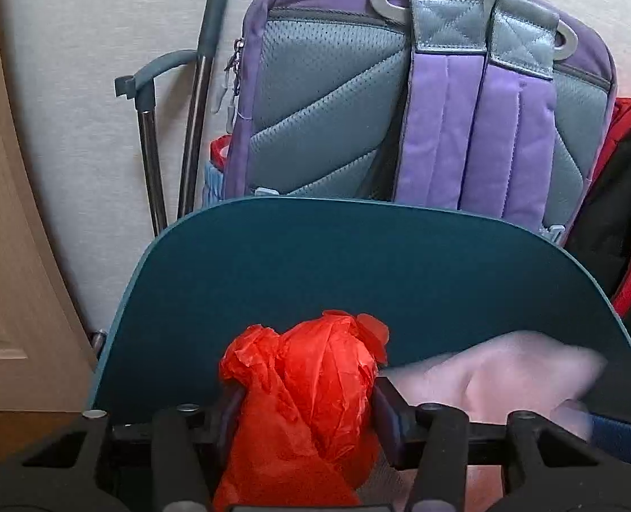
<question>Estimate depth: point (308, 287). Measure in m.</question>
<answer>0.253 metres.</answer>
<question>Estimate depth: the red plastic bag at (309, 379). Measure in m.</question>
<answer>0.133 metres.</answer>
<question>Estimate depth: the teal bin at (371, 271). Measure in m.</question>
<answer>0.250 metres.</answer>
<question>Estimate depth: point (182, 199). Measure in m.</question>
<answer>0.485 metres.</answer>
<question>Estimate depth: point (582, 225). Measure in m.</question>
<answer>0.431 metres.</answer>
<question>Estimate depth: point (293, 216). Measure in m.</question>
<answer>0.226 metres.</answer>
